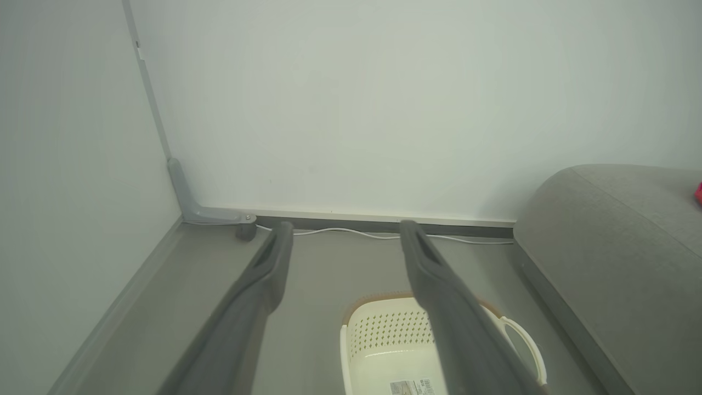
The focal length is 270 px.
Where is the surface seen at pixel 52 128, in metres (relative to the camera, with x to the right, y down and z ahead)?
(-0.449, -0.096, 0.381)

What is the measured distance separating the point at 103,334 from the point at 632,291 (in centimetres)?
96.4

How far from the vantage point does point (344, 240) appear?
2.693ft

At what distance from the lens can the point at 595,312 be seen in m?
0.47

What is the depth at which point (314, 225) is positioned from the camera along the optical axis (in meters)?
0.85

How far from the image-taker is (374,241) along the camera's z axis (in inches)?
32.48

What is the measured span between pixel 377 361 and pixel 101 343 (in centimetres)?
54.5

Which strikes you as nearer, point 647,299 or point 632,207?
point 647,299

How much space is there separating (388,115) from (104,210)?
0.62 meters

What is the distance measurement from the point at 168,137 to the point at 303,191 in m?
0.37

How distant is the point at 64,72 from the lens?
0.39 metres

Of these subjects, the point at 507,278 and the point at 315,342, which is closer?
the point at 315,342

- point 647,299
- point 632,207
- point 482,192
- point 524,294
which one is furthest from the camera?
point 482,192

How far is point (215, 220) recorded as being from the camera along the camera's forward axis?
76.0cm

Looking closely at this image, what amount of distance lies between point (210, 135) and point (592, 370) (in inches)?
39.44

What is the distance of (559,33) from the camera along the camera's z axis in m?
0.56

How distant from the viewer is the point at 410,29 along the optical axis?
1.827 ft

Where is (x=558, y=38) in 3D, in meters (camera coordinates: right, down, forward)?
(0.452, -0.335, 0.564)

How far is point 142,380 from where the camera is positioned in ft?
1.54

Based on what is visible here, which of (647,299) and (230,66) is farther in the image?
(230,66)

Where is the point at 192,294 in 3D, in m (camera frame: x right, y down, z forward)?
(-0.372, 0.244, 0.627)

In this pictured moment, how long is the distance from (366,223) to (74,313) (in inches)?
26.57

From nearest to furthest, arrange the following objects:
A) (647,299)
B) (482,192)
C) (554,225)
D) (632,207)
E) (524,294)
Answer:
(647,299)
(632,207)
(554,225)
(524,294)
(482,192)
